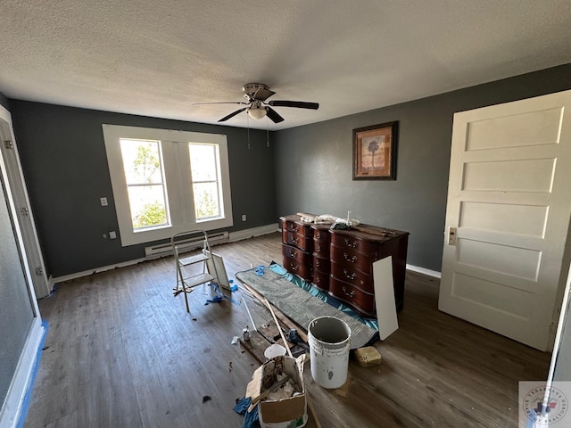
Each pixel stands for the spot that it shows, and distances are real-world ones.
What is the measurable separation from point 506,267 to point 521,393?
0.94 meters

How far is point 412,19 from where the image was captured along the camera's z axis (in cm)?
146

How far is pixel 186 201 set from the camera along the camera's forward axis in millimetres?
4488

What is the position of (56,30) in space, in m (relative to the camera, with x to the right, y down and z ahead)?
(-1.46, -1.17, 1.49)

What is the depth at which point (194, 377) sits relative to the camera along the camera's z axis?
179 cm

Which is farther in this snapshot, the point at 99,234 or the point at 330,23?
the point at 99,234

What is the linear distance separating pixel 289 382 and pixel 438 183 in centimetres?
297

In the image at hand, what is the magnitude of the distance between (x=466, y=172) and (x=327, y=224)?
1497 millimetres

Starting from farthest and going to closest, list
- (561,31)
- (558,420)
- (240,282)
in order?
(240,282) → (561,31) → (558,420)

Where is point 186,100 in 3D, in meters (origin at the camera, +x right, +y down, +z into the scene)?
(-1.25, -1.45, 2.96)

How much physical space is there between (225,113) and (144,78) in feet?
5.25

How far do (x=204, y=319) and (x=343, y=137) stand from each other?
3.56m

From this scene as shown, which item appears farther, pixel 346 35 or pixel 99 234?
pixel 99 234

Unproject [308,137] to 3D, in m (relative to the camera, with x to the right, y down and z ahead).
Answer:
(0.47, -1.59, 4.84)

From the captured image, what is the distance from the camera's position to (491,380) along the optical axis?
170cm

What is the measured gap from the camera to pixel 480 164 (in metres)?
2.07

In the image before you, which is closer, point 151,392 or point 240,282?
point 151,392

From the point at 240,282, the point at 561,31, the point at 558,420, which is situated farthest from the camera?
the point at 240,282

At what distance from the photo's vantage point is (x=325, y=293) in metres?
2.89

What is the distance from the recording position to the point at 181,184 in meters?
4.37

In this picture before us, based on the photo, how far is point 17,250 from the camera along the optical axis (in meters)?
2.23

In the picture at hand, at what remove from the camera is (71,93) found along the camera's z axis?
2.67 meters

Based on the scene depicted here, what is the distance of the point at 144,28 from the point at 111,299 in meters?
2.98
